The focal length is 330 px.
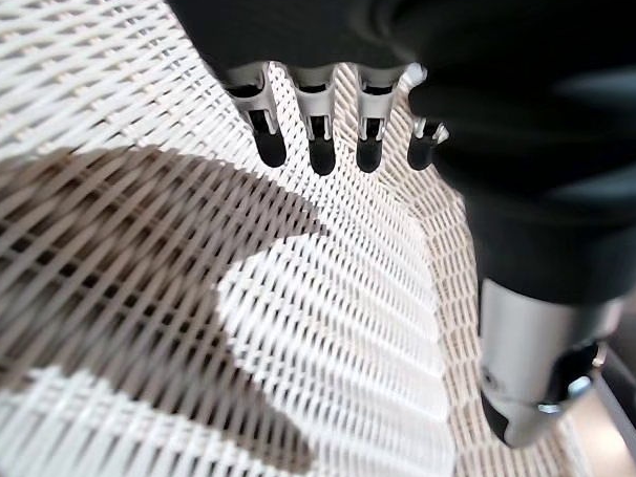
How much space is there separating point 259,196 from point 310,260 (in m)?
0.047

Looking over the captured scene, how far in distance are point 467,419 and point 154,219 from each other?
0.741 ft

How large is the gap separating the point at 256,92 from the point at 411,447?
19.9cm

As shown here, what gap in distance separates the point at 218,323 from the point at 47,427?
0.194ft

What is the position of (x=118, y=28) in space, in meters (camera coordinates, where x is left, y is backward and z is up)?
(0.093, -0.163, 0.098)

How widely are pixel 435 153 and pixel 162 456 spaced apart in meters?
0.117

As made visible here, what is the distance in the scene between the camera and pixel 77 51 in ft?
0.471

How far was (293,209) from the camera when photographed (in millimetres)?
203

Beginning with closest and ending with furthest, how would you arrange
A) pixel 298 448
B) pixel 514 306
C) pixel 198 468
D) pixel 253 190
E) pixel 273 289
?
pixel 514 306 < pixel 198 468 < pixel 298 448 < pixel 273 289 < pixel 253 190

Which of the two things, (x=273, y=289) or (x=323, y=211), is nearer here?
(x=273, y=289)

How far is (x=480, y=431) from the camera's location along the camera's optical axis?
207 mm

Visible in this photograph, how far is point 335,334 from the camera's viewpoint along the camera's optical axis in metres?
0.181

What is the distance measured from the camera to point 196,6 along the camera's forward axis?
6.7 cm

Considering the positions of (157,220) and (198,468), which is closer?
(198,468)

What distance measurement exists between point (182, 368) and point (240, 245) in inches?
2.47

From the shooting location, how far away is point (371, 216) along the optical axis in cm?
26.6

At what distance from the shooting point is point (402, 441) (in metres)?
0.181

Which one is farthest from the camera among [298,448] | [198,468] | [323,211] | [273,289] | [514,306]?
[323,211]

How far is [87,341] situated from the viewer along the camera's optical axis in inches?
4.01

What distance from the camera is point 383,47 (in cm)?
6.5

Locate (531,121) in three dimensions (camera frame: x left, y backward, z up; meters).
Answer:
(-0.030, -0.046, 0.016)

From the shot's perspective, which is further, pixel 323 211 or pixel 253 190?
pixel 323 211

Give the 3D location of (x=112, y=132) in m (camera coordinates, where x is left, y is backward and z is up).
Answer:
(0.083, -0.139, 0.043)
